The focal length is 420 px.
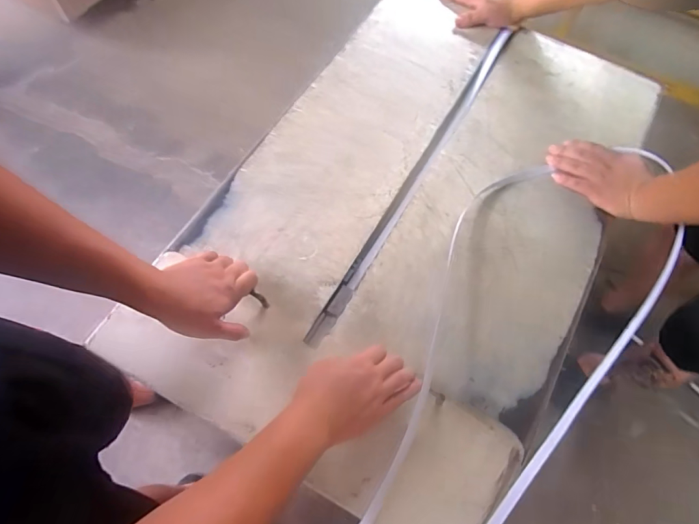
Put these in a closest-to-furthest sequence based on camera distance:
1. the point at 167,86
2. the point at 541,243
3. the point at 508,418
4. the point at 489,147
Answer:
the point at 508,418 < the point at 541,243 < the point at 489,147 < the point at 167,86

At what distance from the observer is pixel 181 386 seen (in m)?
0.539

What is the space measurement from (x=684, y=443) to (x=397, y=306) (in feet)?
3.972

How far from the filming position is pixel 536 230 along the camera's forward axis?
0.636 metres

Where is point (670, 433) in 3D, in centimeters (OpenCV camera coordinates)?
(97.9, 52.3, 117.5)

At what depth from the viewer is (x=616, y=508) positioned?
1.112 metres

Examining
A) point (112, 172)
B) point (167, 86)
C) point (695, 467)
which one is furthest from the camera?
point (167, 86)

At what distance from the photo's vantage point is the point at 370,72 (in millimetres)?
790

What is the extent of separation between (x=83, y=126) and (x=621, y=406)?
6.640ft

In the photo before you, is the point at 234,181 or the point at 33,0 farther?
the point at 33,0

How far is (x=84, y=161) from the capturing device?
1.494 meters

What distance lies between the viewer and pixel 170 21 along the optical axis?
1.854 meters

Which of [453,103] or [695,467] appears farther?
[695,467]

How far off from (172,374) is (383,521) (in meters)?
0.320

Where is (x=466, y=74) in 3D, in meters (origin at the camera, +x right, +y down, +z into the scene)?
(0.218, -0.343, 0.782)

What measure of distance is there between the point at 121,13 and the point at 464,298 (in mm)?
1945

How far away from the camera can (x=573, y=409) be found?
1.580 ft

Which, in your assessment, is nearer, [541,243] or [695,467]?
[541,243]

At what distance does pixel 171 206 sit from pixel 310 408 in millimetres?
1213

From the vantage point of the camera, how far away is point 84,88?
1678mm

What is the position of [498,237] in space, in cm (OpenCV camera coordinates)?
(22.9, -3.7, 62.9)

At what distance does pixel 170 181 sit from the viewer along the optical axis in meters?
1.491

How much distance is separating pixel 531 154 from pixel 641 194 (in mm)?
179
